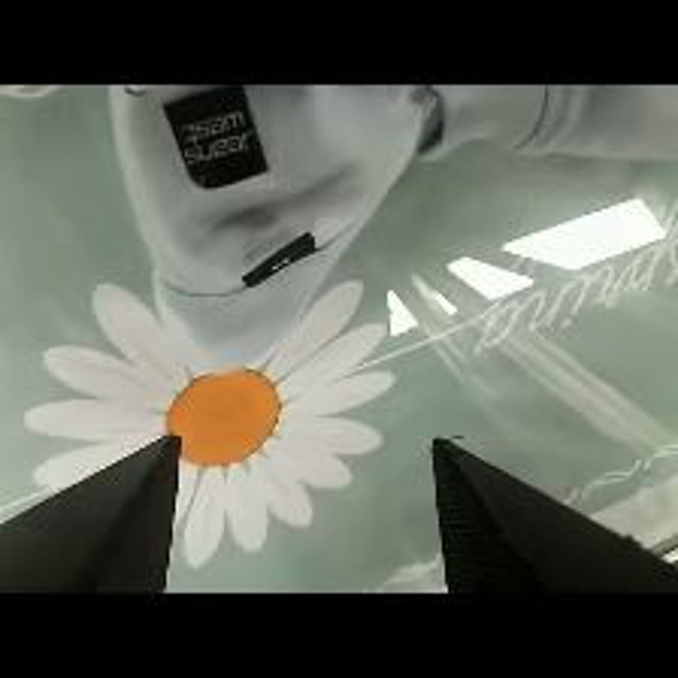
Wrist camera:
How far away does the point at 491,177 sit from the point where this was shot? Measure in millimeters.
It's 239 mm away.
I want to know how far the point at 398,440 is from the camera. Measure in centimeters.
I'd say 27.9 cm.
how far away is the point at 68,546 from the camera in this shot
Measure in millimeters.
Somewhere near 78 mm.
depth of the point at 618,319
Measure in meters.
0.295 m, roughly.
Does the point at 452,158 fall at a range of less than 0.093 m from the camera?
No.
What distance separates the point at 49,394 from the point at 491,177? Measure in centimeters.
The distance is about 15.6 cm.
